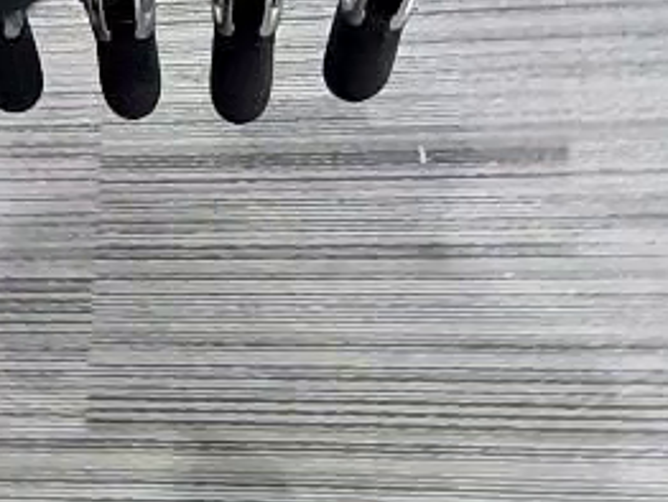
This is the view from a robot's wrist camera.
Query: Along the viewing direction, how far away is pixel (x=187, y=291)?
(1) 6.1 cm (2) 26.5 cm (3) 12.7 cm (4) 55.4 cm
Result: (4) 55.4 cm
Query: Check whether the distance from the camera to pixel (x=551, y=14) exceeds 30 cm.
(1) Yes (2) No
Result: (1) Yes
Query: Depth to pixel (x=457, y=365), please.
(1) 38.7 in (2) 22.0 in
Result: (2) 22.0 in
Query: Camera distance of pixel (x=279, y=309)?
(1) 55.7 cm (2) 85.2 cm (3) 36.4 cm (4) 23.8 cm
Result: (1) 55.7 cm
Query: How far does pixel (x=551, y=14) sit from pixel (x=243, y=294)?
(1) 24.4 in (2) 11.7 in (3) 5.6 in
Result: (2) 11.7 in
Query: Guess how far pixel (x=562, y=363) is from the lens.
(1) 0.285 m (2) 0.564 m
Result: (2) 0.564 m
